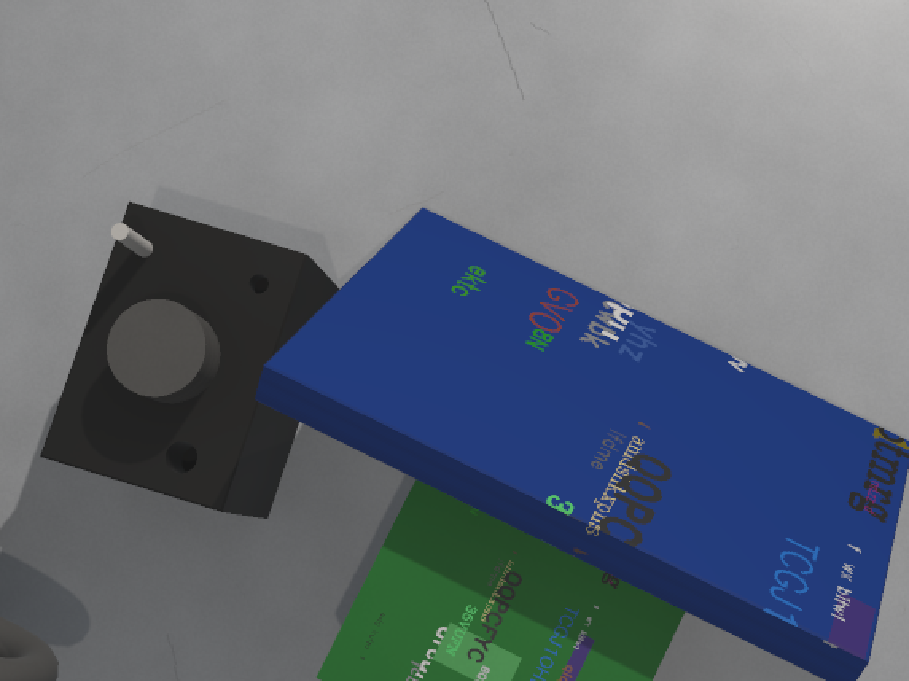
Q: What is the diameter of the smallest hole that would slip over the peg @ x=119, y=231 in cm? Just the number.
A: 0.4
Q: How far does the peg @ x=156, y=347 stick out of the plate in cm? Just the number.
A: 1.3
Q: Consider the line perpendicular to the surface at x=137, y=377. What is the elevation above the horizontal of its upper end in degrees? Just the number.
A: 90
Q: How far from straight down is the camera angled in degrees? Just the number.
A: 11
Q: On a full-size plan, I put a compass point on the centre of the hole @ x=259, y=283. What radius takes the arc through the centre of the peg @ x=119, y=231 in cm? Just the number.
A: 2.9
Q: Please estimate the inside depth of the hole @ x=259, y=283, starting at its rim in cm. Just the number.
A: 0.5
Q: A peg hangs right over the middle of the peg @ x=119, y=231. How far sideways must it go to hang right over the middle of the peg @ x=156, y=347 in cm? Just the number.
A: 2.7
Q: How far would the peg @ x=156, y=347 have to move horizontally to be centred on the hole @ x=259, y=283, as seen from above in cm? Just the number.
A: 2.7
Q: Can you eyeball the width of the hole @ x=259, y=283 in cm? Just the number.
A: 0.5
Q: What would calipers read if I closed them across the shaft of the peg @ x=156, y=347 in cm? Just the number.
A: 2.3
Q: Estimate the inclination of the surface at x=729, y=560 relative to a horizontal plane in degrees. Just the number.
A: 49
